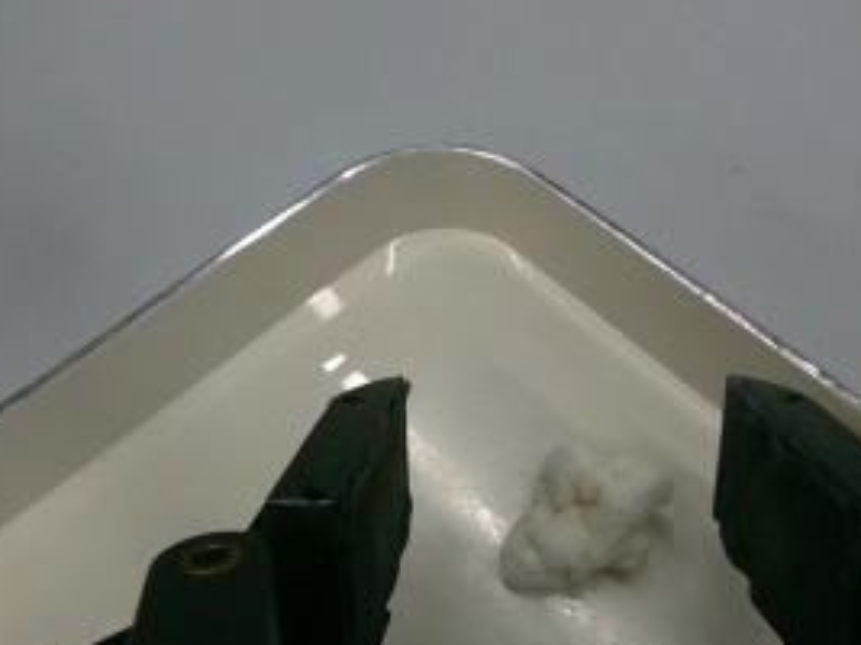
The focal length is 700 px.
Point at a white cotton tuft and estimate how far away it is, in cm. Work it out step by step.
Pixel: (578, 536)
Edges: (559, 585), (611, 460)
Size in pixels = √((611 − 559)² + (585 − 460)²) = 135 px
True size ≈ 2.1 cm
Depth = focal length × true size / size in pixels = 700 × 2.1 / 135 = 10.9 cm
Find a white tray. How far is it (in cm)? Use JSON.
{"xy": [436, 275], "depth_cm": 15.2}
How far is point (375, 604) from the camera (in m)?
0.077
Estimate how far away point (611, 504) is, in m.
0.108
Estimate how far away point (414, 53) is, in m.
0.194
